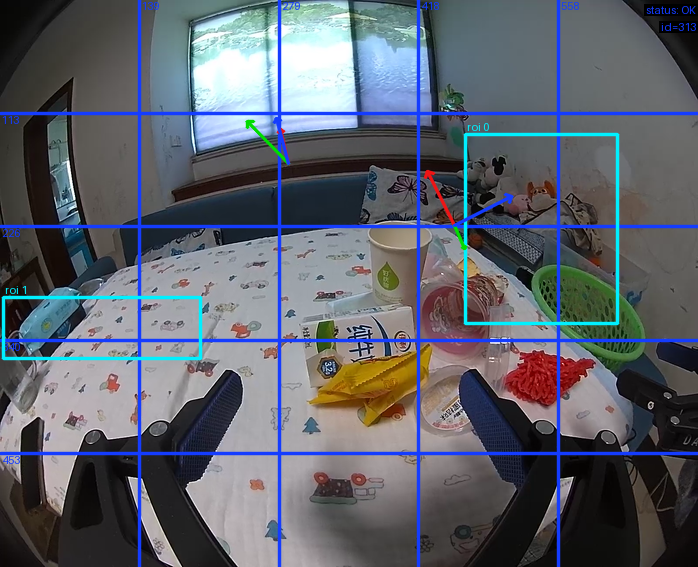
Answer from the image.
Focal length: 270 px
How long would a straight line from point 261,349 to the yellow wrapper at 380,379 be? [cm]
18.2
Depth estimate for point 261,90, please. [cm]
155.7
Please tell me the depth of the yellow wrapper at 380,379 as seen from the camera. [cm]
19.0
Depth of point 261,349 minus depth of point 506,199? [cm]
-83.9
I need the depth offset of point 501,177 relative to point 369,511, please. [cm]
100.6
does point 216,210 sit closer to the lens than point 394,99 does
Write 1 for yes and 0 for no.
1
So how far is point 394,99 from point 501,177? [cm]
121.3
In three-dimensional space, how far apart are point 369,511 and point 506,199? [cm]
145.2
